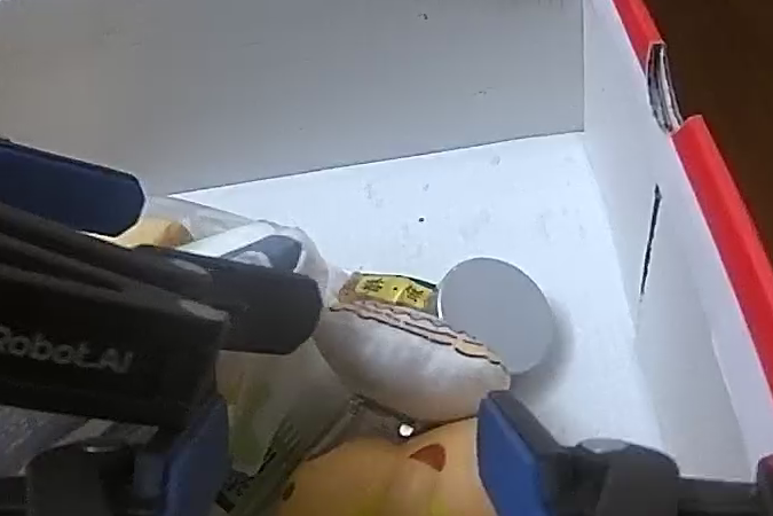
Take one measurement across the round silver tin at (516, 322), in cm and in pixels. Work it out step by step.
Physical size ≈ 4.1 cm
Opposite edges: (450, 270), (554, 351)
Apparent size = √((554 - 450)² + (351 - 270)²) = 132 px
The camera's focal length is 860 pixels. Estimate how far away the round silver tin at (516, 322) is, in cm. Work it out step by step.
Depth = focal length × physical size / apparent size = 860 × 4.1 / 132 = 26.7 cm
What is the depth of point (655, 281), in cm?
22.9
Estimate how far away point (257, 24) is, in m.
0.30
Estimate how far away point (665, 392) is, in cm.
22.6
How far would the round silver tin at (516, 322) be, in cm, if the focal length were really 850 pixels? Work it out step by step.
Depth = focal length × physical size / apparent size = 850 × 4.1 / 132 = 26.4 cm
